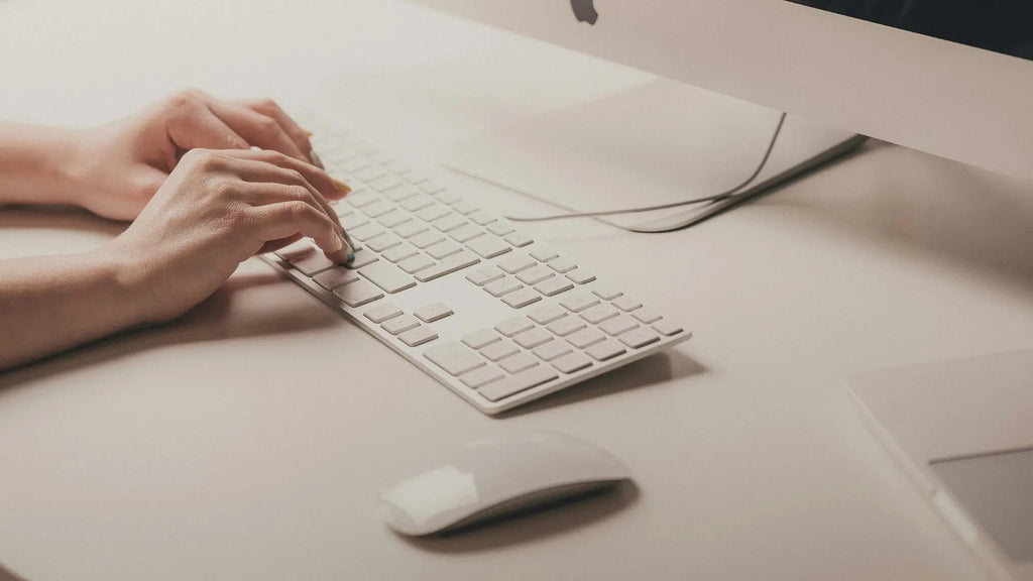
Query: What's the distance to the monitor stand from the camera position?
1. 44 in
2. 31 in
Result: 1. 44 in
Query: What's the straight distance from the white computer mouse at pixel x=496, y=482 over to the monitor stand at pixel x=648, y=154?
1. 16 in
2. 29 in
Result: 1. 16 in
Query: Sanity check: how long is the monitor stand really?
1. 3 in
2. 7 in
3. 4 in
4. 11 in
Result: 4. 11 in
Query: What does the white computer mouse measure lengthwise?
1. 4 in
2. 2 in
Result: 1. 4 in
